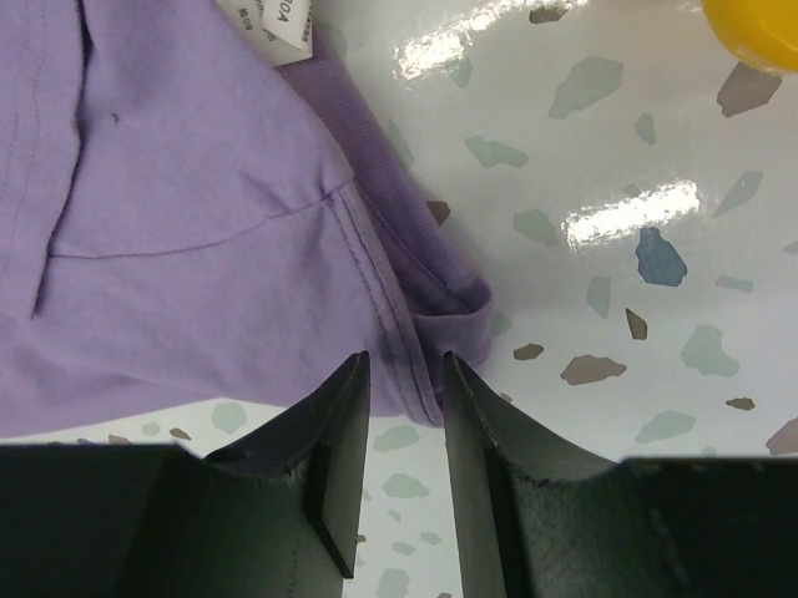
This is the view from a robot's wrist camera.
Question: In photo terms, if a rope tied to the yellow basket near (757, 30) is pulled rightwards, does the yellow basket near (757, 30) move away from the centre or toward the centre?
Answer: away from the centre

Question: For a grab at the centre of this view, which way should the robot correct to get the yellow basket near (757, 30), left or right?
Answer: right

